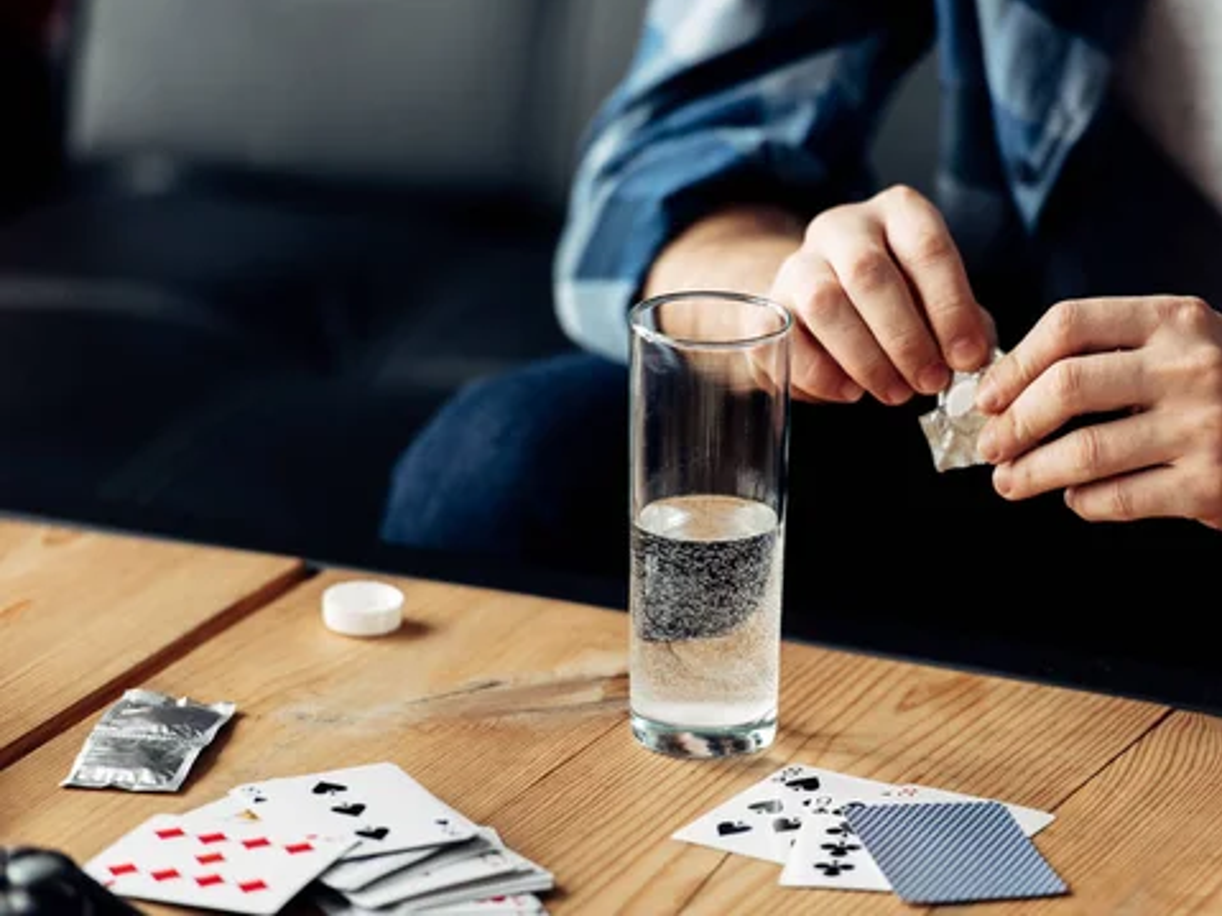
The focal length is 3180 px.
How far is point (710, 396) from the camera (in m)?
1.191
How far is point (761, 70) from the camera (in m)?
1.673
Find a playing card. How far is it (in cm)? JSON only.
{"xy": [360, 807], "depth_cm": 114.2}
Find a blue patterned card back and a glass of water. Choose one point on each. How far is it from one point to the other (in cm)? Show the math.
Blue patterned card back: pixel (952, 853), depth: about 113.8 cm
Glass of water: pixel (707, 521), depth: about 119.9 cm
Offset across the image: about 14.6 cm
Depth offset = 119.9 - 113.8 = 6.1 cm
Straight-line distance = sqrt(offset across the image^2 + depth offset^2) = sqrt(14.6^2 + 6.1^2) = 15.8 cm
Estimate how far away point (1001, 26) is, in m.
1.627
